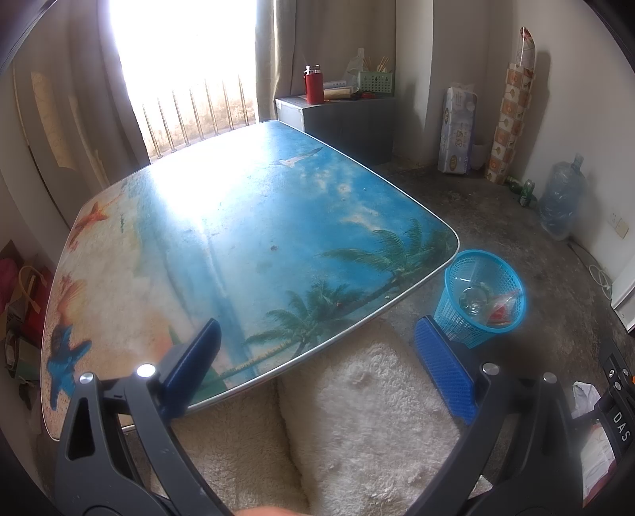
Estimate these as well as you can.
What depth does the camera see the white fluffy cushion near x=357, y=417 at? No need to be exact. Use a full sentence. From the lens, the white fluffy cushion near x=357, y=417 is about 157 millimetres away.
